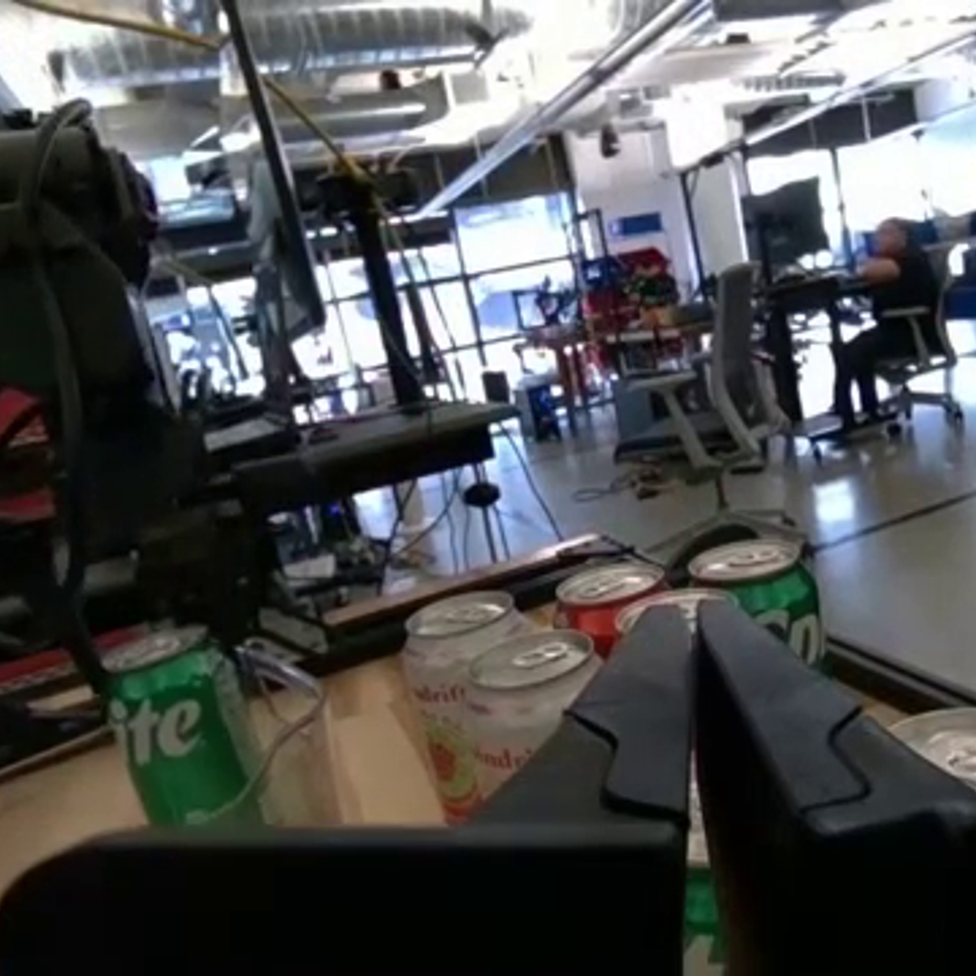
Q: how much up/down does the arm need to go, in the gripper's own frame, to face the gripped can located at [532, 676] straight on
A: Down by 0.138 m
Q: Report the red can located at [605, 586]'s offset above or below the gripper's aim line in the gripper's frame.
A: Down by 0.143 m
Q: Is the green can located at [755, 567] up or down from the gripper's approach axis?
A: Down
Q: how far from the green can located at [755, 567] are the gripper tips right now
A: 0.325 m
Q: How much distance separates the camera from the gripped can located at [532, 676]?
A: 0.352 m
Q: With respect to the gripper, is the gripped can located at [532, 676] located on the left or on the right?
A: Left
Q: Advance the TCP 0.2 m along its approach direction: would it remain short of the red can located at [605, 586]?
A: Yep
